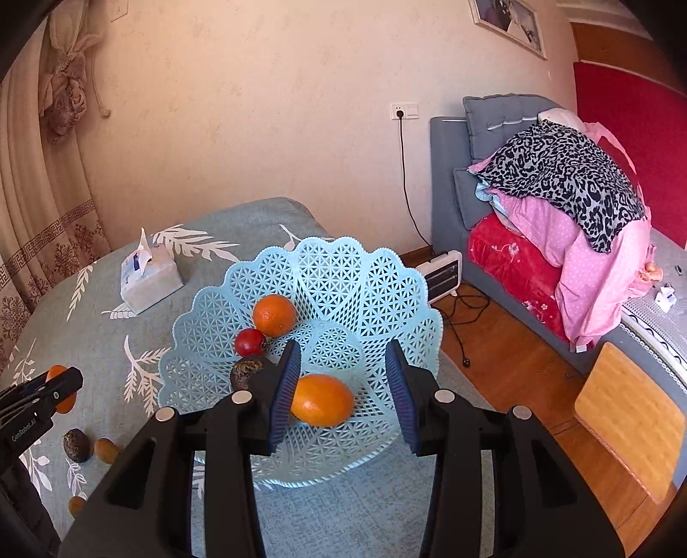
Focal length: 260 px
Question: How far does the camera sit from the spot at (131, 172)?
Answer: About 78.1 cm.

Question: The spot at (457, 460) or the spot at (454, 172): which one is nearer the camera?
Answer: The closer one is the spot at (457, 460).

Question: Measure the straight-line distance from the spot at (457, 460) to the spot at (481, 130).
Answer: ~148.2 cm

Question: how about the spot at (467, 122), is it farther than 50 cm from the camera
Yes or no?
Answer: Yes.

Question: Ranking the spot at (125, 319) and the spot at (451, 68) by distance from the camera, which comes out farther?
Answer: The spot at (451, 68) is the more distant one.

